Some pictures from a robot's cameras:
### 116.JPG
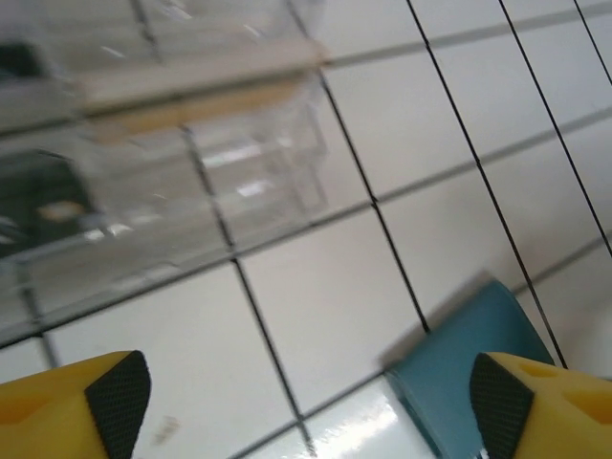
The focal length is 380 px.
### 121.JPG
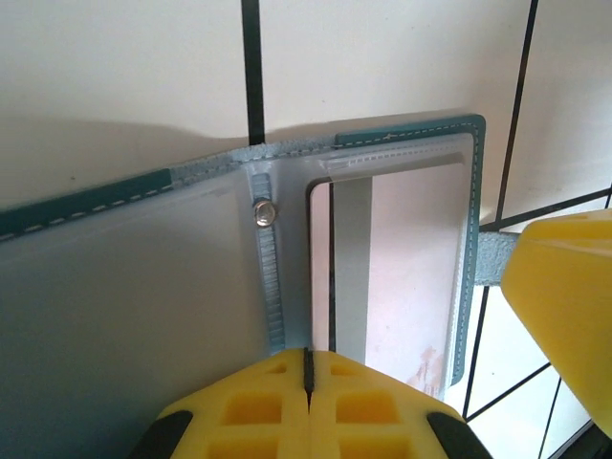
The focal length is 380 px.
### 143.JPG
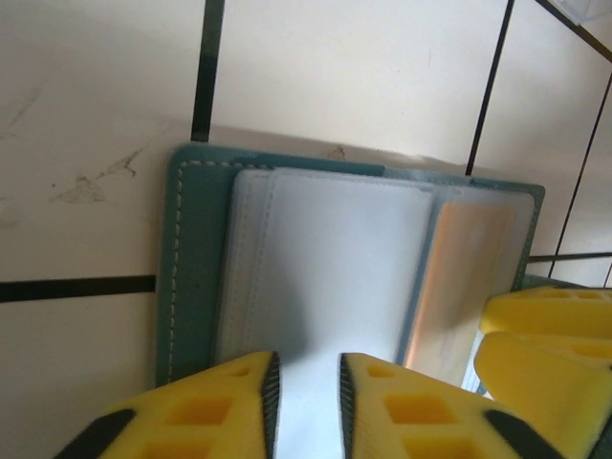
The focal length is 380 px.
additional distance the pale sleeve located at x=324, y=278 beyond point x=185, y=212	2.2 centimeters
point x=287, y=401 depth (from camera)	10.4 centimeters
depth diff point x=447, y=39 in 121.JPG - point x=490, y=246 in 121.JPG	-3.6 centimeters
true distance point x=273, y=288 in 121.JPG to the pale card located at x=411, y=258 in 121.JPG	4.3 centimeters
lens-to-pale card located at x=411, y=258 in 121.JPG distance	10.7 centimeters
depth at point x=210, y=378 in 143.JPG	7.6 centimeters
